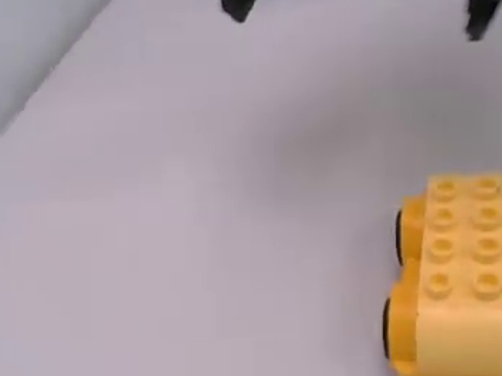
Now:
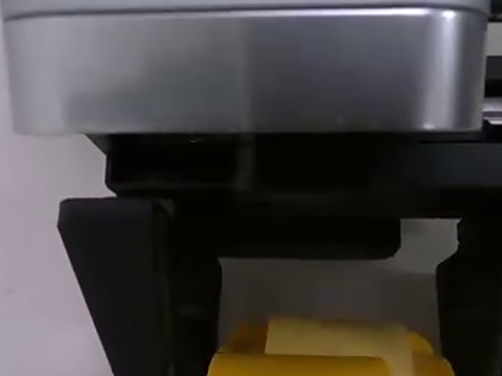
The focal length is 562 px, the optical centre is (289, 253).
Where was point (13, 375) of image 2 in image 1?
[316, 264]
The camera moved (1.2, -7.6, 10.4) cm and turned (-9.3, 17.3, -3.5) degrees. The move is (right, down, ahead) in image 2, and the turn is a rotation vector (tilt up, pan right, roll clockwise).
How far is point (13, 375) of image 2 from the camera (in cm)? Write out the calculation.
In image 1: (316, 264)
Lens distortion: small
Without the rotation = (316, 264) rotated by (9.3, -17.3, 3.5) degrees = (144, 167)
Shift in y = 167 - 375 = -208 px
Pixels from centre = 167 - 253 = -86 px
Depth = (focal length * move down - pixels from centre * move ahead) / shift = (562 * (-7.6) - (-86) * 10.4) / (-208) = (-4271.2 - (-894.4)) / (-208) = -3376.8 / (-208) = 16.2 cm
